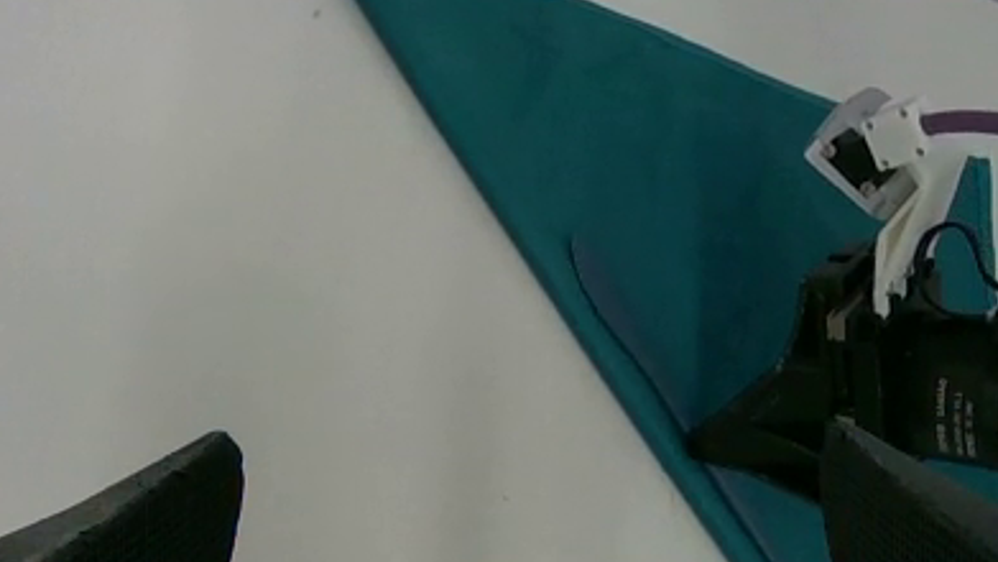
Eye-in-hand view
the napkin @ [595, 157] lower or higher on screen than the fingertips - higher
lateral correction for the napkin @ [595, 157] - 3.4 cm right
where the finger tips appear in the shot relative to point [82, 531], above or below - above
